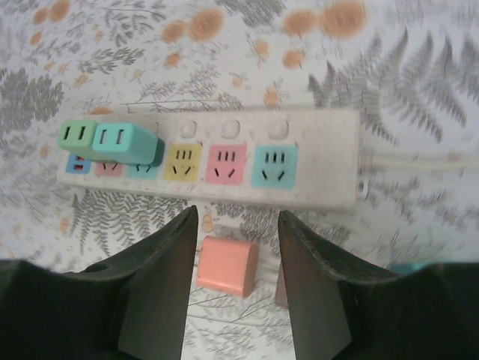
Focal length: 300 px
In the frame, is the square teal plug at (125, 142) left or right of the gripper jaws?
Left
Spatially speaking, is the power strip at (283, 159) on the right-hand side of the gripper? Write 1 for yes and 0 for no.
1
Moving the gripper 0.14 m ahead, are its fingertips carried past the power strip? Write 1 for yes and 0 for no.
1
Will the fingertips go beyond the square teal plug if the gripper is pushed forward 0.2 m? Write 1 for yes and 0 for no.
1
